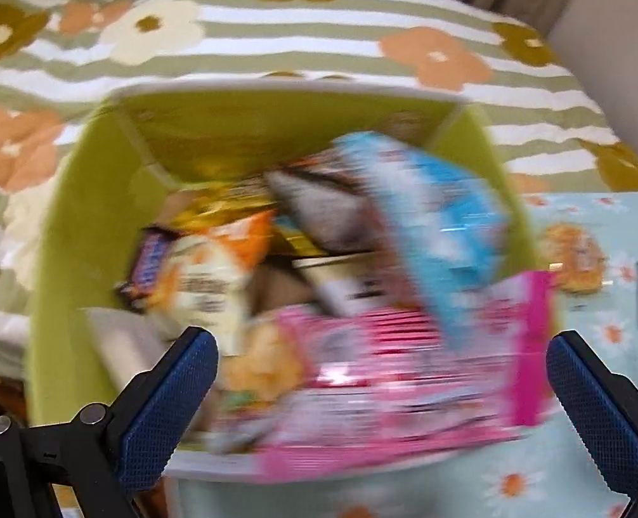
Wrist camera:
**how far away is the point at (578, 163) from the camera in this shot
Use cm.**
66.8cm.

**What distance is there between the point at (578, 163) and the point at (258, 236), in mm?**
729mm.

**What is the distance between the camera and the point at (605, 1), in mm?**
830mm.

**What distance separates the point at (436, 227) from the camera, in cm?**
17.6cm.

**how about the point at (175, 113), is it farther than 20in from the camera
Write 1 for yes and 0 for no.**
0

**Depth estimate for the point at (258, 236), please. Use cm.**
26.1cm.

